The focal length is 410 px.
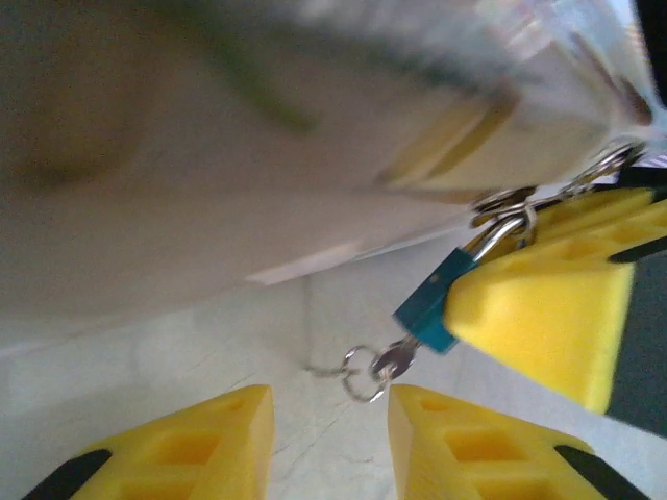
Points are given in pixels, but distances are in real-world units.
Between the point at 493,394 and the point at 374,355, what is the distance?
0.10m

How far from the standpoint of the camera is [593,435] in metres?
0.31

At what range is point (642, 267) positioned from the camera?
80 mm

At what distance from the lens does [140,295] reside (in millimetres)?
104

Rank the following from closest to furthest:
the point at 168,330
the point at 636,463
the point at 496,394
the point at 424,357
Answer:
1. the point at 168,330
2. the point at 424,357
3. the point at 496,394
4. the point at 636,463

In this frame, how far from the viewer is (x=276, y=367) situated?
0.446 feet

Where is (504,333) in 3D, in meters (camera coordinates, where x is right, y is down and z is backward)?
(0.042, 0.020, -0.097)

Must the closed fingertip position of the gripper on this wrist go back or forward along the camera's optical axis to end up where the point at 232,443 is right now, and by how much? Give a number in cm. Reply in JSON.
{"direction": "back", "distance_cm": 2.8}

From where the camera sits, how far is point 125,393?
10.3cm

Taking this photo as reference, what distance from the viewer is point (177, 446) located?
70mm

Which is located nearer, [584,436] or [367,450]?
[367,450]

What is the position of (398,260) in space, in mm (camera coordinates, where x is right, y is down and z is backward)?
(34, 5, -194)

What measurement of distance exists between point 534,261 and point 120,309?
0.10 meters

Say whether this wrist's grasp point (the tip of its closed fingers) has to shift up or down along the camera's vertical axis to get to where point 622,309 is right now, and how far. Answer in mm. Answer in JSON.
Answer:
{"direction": "up", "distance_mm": 23}

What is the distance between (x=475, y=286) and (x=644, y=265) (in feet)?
0.11

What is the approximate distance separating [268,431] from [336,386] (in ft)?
0.22

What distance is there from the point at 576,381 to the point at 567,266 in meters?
0.03

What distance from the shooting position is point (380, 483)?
155 mm

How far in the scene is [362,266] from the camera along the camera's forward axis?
6.92 inches

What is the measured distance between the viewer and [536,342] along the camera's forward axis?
0.09 m

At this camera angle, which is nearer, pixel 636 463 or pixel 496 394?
pixel 496 394

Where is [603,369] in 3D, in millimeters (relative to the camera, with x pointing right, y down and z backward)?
(58, 25, -85)

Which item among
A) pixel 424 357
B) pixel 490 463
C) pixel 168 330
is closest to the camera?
pixel 490 463

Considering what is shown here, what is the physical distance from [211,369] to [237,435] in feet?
0.19

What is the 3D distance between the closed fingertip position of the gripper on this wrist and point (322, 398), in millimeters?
56

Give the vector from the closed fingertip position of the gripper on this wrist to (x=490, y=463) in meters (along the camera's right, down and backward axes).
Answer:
(0.023, -0.005, 0.034)

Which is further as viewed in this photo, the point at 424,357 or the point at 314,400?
the point at 424,357
